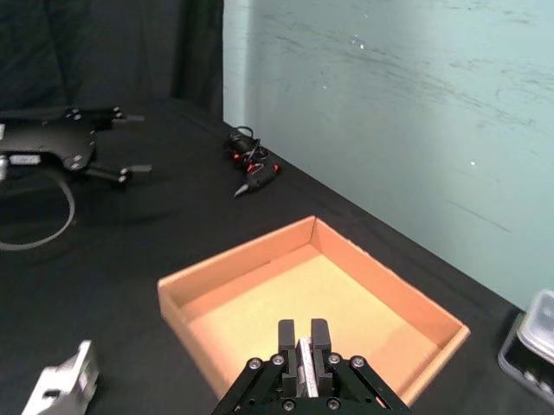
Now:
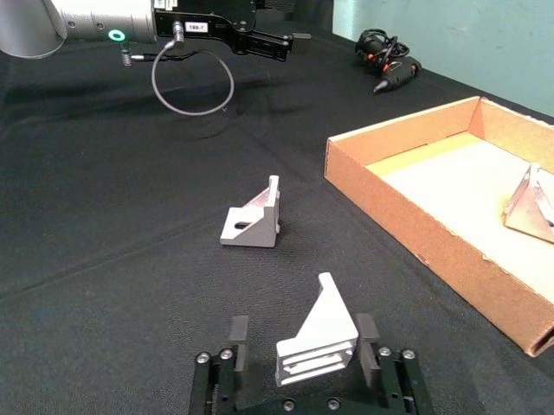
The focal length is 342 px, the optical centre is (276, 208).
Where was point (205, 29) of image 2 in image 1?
[35, 161]
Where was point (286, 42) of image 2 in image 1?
[123, 177]
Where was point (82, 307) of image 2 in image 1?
out of view
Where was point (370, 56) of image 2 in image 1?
[236, 156]
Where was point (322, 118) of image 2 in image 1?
[178, 229]
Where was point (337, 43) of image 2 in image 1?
[217, 128]
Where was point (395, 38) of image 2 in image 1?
[258, 140]
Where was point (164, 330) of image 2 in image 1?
out of view
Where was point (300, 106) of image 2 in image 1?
[159, 214]
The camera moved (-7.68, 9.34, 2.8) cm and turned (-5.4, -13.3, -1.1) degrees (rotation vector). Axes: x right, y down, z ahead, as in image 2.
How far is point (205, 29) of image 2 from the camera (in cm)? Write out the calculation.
Match in image 1: (35, 161)
Lens distortion: small
Without the rotation = (35, 161) rotated by (5.4, 13.3, 1.1) degrees = (137, 132)
Shift in y = 132 - 29 = 103 px
Pixels from centre = 132 - 208 = -76 px
Depth = (focal length * move down - pixels from centre * move ahead) / shift = (342 * 9.34 - (-76) * 2.8) / 103 = (3194.28 - (-212.8)) / 103 = 3407.08 / 103 = 33.1 cm
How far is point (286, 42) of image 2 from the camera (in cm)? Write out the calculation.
Match in image 1: (123, 177)
Lens distortion: small
Without the rotation = (123, 177) rotated by (5.4, 13.3, 1.1) degrees = (210, 145)
Shift in y = 145 - 42 = 103 px
Pixels from centre = 145 - 208 = -63 px
Depth = (focal length * move down - pixels from centre * move ahead) / shift = (342 * 9.34 - (-63) * 2.8) / 103 = (3194.28 - (-176.4)) / 103 = 3370.68 / 103 = 32.7 cm
